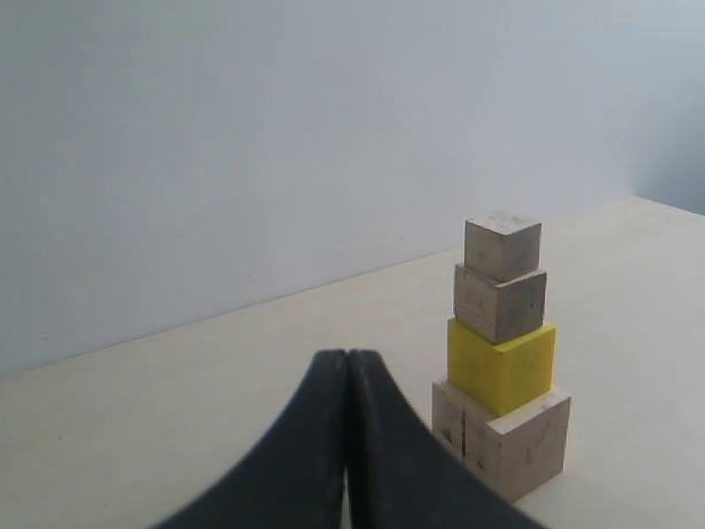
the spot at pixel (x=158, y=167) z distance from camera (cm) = 65.3
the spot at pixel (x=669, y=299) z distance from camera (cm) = 74.8
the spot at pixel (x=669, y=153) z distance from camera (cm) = 110.3
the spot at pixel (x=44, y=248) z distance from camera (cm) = 62.9
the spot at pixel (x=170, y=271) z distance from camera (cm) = 71.0
